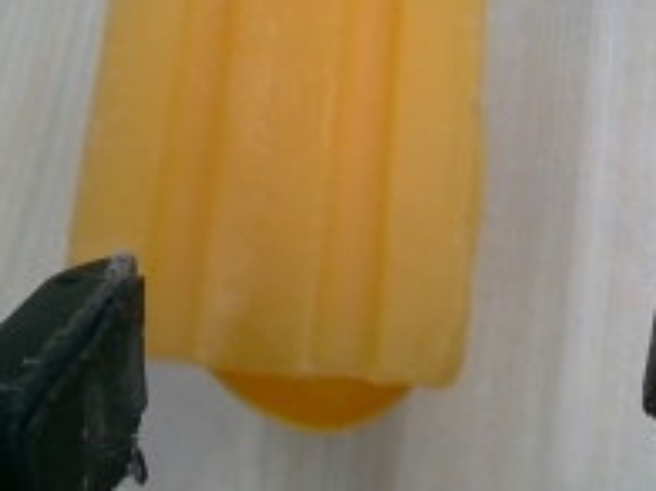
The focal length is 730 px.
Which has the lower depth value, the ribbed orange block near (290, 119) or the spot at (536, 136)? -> the ribbed orange block near (290, 119)
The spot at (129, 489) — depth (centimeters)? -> 20.3 cm
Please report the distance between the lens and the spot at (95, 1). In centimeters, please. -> 24.0 cm
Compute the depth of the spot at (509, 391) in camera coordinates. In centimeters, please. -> 19.8 cm
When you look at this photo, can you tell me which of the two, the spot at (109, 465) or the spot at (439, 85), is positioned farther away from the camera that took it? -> the spot at (439, 85)
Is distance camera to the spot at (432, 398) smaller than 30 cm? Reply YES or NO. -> YES
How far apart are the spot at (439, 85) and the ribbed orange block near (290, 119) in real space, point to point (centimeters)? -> 2.6 cm
